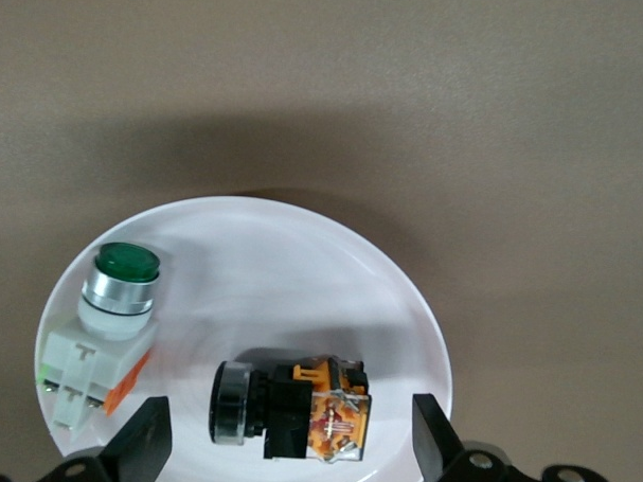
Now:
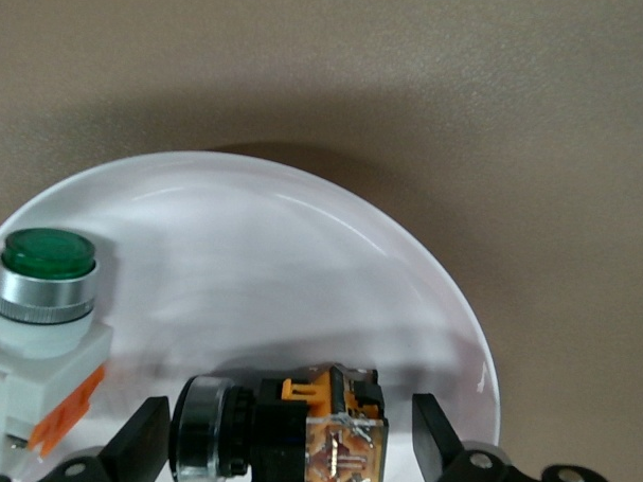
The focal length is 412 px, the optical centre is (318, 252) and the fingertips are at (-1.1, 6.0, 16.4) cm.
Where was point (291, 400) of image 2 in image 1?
[300, 380]
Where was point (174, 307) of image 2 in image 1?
[210, 307]
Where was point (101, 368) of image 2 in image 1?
[148, 352]
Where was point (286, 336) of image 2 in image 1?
[296, 332]
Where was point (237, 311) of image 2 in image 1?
[258, 312]
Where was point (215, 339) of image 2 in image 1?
[241, 332]
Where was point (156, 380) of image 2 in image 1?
[191, 363]
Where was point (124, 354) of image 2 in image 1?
[167, 341]
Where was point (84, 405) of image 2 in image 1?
[134, 380]
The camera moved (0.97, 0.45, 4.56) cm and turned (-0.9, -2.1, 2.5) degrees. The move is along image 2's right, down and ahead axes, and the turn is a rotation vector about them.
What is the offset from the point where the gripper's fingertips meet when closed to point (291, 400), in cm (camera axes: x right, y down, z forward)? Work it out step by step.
Same point in image 1: (300, 380)
Lens distortion: small
Without the rotation = (300, 380) rotated by (0.9, 2.1, -2.5) degrees = (321, 373)
Parallax in x = 321 - 291 = 30 px
Pixels from centre = 321 - 318 = 3 px
Depth = (focal length * move right - pixels from centre * move ahead) / parallax = (412 * 0.97 - 3 * 4.56) / 30 = (399.64 - 13.68) / 30 = 385.96 / 30 = 12.9 cm
Right of the camera = (x - centre x) * depth / focal length = (291 - 318) * 12.9 / 412 = -0.8 cm
Down from the camera = (y - centre y) * depth / focal length = (400 - 252) * 12.9 / 412 = 4.6 cm
From the fingertips = (right, down, depth) - fingertips = (-0.8, 4.6, 12.9) - (-1.1, 6.0, 16.4) = (0.3, -1.4, -3.5) cm
Between the fingers? maybe
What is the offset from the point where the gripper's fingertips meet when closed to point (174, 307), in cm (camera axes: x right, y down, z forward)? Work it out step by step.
Same point in image 1: (210, 307)
Lens distortion: small
Without the rotation = (210, 307) rotated by (0.9, 2.1, -2.5) degrees = (229, 304)
Parallax in x = 229 - 174 = 55 px
Pixels from centre = 229 - 318 = -89 px
Depth = (focal length * move right - pixels from centre * move ahead) / parallax = (412 * 0.97 - (-89) * 4.56) / 55 = (399.64 - (-405.84)) / 55 = 805.48 / 55 = 14.6 cm
Right of the camera = (x - centre x) * depth / focal length = (174 - 318) * 14.6 / 412 = -5.1 cm
Down from the camera = (y - centre y) * depth / focal length = (307 - 252) * 14.6 / 412 = 1.9 cm
From the fingertips = (right, down, depth) - fingertips = (-5.1, 1.9, 14.6) - (-1.1, 6.0, 16.4) = (-4.0, -4.1, -1.8) cm
Between the fingers? no
